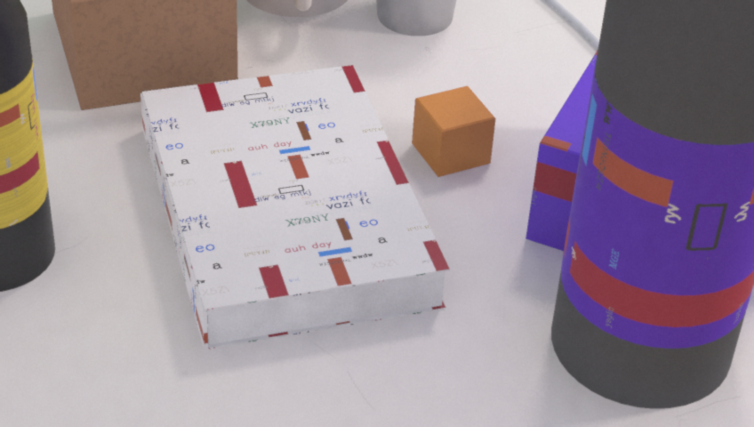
> Need depth of the cube seen at [453, 131] from the camera.
(A) 449 millimeters
(B) 812 millimeters
B
> Need depth of the book seen at [288, 206] from the camera.
(A) 541 millimeters
(B) 764 millimeters
B
> Need depth of the spot at [357, 414] from the camera.
(A) 695 millimeters
(B) 1027 millimeters
A
> Need depth of the spot at [622, 38] from the camera.
(A) 157 millimeters
(B) 80 millimeters
(C) 603 millimeters
(D) 307 millimeters
C
> Need depth of the spot at [179, 101] from the camera.
(A) 261 millimeters
(B) 827 millimeters
(C) 563 millimeters
(D) 383 millimeters
B
> Need depth of the spot at [415, 265] from the camera.
(A) 1589 millimeters
(B) 3436 millimeters
(C) 734 millimeters
C
> From where this photo was taken, how far away is the spot at [566, 12]?
(A) 530 millimeters
(B) 955 millimeters
B
